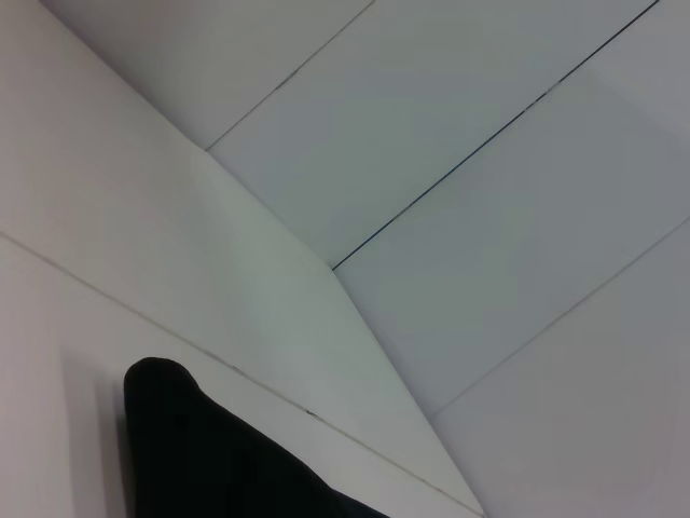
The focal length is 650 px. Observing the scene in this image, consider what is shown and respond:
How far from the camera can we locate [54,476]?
0.26 meters

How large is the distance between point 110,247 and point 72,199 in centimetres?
4.5

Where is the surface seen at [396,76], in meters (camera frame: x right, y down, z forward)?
(0.094, -0.301, 1.059)

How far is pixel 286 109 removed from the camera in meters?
1.03

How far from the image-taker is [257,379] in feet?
1.74

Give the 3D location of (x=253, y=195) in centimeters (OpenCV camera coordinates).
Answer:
(-14.1, -11.4, 110.5)

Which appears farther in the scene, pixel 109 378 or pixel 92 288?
pixel 92 288

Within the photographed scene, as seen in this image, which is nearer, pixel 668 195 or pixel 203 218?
pixel 203 218

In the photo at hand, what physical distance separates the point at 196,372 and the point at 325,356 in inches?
13.03

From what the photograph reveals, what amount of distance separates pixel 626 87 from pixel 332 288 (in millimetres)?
594

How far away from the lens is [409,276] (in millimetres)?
1171

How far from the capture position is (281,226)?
114.7 cm

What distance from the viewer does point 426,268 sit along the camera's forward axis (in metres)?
1.16

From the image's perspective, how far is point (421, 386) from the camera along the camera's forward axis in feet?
3.48

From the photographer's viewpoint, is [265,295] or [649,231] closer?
[265,295]

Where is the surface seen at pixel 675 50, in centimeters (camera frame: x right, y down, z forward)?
(55.3, -35.0, 108.5)

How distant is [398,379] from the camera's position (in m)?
1.05

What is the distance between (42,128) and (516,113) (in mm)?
893

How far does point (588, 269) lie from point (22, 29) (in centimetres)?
80.8

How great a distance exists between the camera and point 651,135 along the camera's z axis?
1043 mm

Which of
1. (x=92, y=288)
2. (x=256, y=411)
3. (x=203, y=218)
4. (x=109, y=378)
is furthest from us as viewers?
(x=203, y=218)

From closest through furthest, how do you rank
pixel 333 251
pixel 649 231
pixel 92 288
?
pixel 92 288, pixel 649 231, pixel 333 251

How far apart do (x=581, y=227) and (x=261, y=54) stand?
1.829ft
